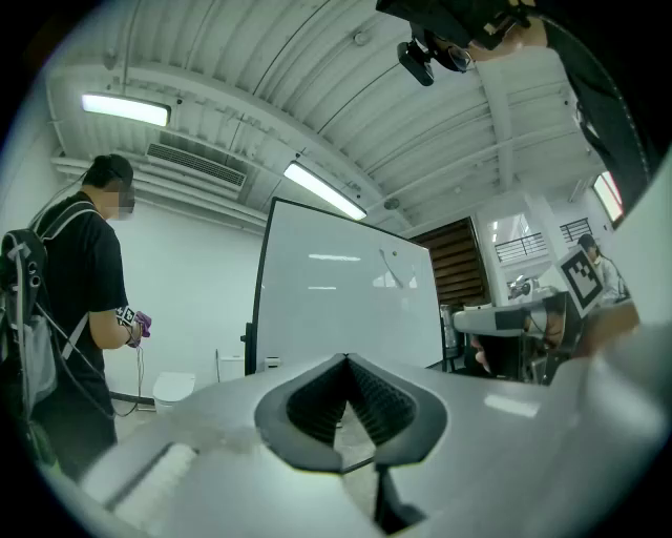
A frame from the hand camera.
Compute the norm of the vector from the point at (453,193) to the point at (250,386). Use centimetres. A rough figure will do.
273 cm
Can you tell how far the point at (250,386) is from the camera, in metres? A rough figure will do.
0.07 m
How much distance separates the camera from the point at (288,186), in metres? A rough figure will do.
1.87 m
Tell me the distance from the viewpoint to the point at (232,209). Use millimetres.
1781 mm
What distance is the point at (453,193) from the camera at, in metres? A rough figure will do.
1.86 m
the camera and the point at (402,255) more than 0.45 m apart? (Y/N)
Y
